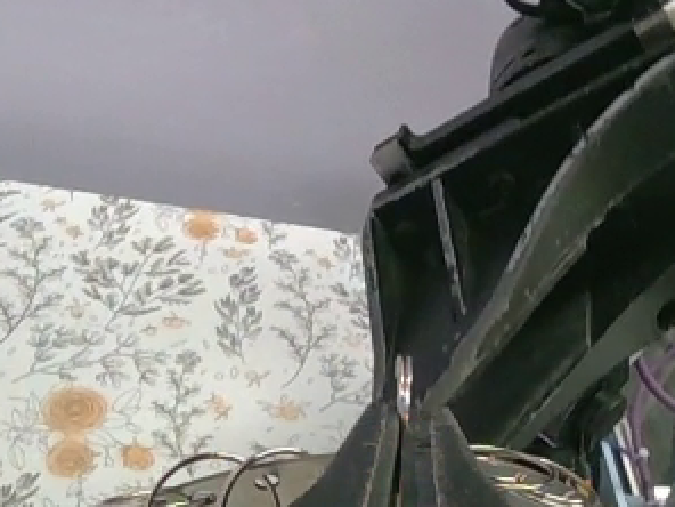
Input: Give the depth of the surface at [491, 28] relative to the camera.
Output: 74.0cm
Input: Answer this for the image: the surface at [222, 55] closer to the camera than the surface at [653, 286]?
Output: nope
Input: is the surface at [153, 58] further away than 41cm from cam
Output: yep
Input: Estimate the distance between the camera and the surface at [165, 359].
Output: 63.3cm
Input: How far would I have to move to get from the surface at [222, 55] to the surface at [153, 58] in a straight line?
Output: 5.6cm
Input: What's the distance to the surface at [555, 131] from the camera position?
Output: 22.7cm
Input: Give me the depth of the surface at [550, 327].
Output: 21.6cm
